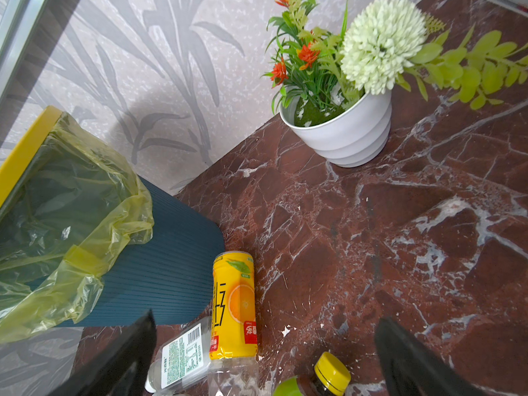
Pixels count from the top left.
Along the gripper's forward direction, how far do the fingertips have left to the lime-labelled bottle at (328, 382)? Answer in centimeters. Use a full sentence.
Depth-wise, along the approach, the lime-labelled bottle at (328, 382) lies in front of the fingers by 5.0 centimeters.
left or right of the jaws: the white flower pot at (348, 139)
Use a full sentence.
Relative to my fingers, the white flower pot at (348, 139) is on my right.
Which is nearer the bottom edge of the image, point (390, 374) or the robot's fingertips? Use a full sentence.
Point (390, 374) is nearer the bottom of the image than the robot's fingertips.
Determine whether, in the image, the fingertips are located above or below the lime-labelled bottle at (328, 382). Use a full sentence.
In the image, the fingertips are above the lime-labelled bottle at (328, 382).
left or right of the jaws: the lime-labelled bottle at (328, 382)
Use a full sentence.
With respect to the fingers, the lime-labelled bottle at (328, 382) is located on the right.
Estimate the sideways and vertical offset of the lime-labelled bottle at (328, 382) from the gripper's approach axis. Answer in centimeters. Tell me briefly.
Go 6.2 centimeters to the right and 14.5 centimeters down.
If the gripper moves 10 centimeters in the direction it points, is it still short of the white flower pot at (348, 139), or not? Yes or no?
Yes.
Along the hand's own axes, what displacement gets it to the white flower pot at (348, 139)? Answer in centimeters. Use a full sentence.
It's 10.2 centimeters to the right, 3.0 centimeters up and 19.7 centimeters forward.
